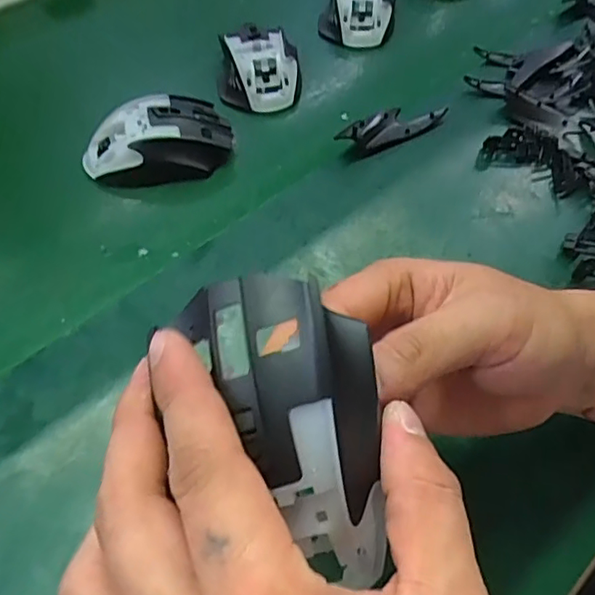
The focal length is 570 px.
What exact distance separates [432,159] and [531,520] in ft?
0.905

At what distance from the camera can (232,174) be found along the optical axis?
45.1cm

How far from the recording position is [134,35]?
2.388ft

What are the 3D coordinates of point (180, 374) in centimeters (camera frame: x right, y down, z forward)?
(-3.4, 2.3, 16.8)

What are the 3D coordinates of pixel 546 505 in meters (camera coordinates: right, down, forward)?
(0.133, 0.111, 0.306)

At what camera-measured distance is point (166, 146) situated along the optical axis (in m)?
0.427

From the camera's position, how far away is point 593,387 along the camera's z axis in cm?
26.7

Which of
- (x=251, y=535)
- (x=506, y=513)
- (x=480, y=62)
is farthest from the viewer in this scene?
(x=480, y=62)

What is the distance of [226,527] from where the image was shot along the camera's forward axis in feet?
0.457

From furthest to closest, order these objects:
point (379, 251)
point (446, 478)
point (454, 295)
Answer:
point (379, 251) > point (454, 295) > point (446, 478)

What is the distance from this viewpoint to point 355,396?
0.183 metres

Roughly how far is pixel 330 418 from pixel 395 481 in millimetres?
28

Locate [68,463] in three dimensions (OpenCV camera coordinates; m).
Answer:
(-0.124, 0.090, 0.311)

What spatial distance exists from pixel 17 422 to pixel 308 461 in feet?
0.717

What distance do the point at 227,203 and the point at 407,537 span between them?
1.029ft

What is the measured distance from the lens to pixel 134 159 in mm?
425

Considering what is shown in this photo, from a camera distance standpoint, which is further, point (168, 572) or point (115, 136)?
point (115, 136)

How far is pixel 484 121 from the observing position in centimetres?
47.6

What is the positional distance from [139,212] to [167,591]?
1.116 ft

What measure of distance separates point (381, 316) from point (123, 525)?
0.397ft

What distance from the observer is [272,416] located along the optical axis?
17.3 centimetres

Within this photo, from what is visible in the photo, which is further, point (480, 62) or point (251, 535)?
point (480, 62)

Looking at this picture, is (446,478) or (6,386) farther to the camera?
(6,386)
